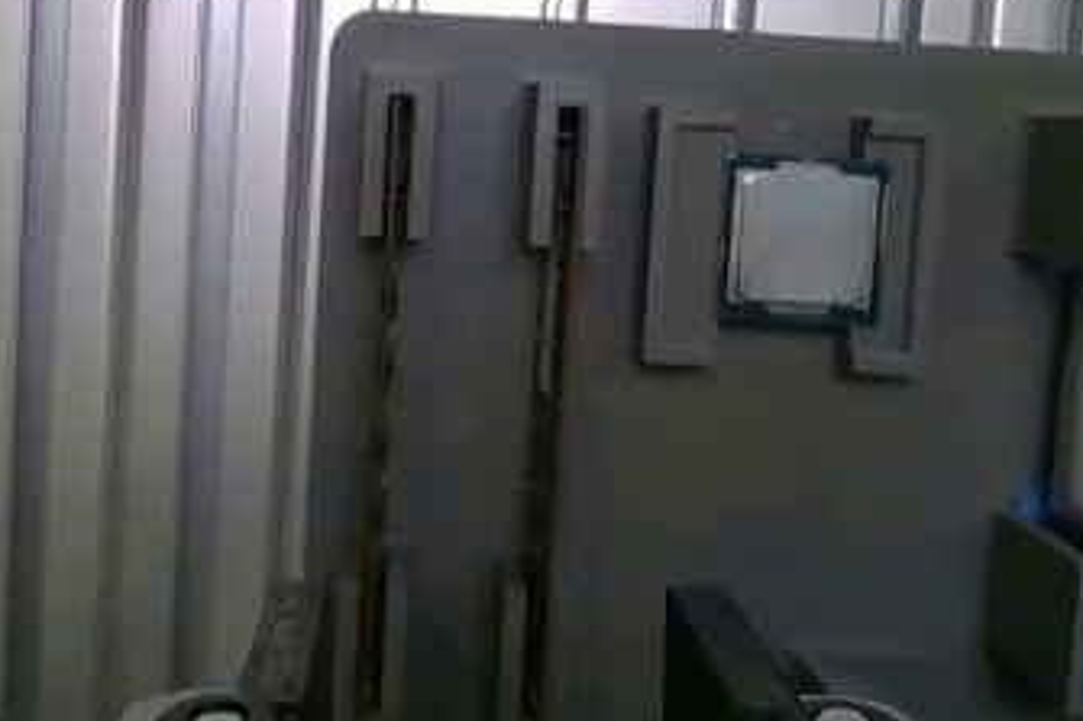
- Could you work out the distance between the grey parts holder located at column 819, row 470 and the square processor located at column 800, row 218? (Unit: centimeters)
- 6.1 centimeters
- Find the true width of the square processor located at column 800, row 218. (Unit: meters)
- 0.035 meters
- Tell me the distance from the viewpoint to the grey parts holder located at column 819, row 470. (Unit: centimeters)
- 29.5 centimeters
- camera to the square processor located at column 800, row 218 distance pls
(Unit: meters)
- 0.279 meters
